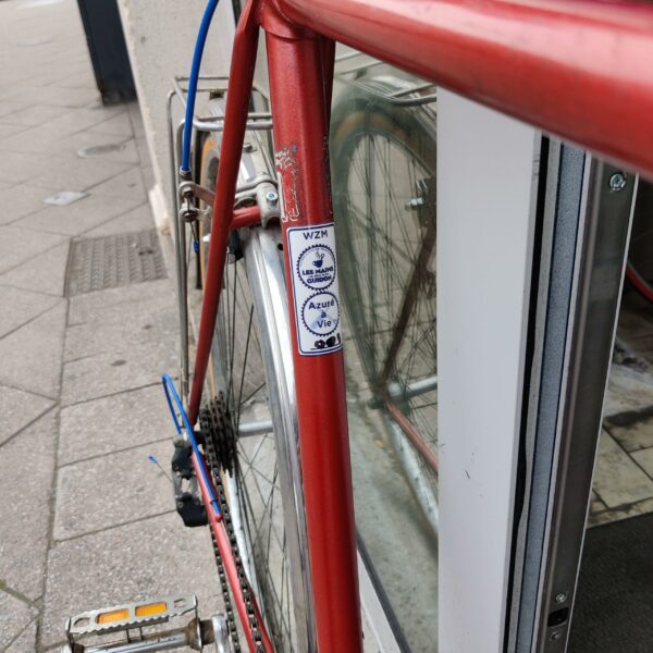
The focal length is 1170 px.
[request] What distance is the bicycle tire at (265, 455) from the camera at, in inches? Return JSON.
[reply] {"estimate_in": 53.0}
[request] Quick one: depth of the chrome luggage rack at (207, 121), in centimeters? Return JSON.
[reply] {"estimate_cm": 117.6}
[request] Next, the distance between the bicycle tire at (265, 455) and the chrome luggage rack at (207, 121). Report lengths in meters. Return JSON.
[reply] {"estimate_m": 0.397}
